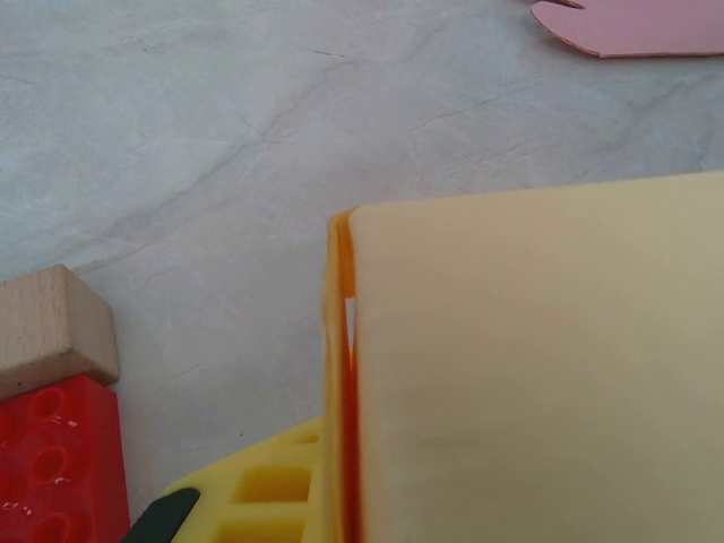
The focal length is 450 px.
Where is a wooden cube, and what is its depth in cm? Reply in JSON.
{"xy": [57, 325], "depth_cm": 12.2}
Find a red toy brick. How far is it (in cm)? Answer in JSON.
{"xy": [61, 457], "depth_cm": 11.4}
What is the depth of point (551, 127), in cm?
20.0
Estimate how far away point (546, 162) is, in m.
0.190
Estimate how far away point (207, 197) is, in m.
0.183
